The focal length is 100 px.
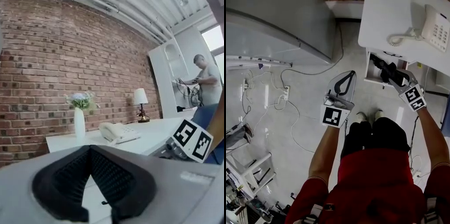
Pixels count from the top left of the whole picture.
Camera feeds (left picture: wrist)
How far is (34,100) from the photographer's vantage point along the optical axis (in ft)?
1.983

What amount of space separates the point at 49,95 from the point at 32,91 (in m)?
0.135

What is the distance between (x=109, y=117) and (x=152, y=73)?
1.285 meters

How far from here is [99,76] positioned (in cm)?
100.8

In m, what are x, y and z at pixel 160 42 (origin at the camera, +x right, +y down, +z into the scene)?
(1.355, -1.712, 2.279)

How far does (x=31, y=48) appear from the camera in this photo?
57.0cm

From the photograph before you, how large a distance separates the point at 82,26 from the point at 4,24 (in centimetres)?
84.3

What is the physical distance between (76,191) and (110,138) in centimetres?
44.8

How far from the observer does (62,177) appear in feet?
0.200

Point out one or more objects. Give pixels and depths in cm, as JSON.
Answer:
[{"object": "lamp", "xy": [141, 97], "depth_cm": 112.0}]

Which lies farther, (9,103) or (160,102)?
(160,102)

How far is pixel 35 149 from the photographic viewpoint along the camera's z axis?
1.937 feet

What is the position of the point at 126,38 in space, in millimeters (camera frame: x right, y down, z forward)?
(288, -1158, 1440)

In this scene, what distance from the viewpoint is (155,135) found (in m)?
0.571

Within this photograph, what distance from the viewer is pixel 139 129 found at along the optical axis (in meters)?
0.786

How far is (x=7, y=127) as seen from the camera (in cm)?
46.9

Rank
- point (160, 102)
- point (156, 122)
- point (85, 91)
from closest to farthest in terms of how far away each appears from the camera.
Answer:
point (85, 91), point (156, 122), point (160, 102)

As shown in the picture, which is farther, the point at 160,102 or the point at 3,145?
the point at 160,102
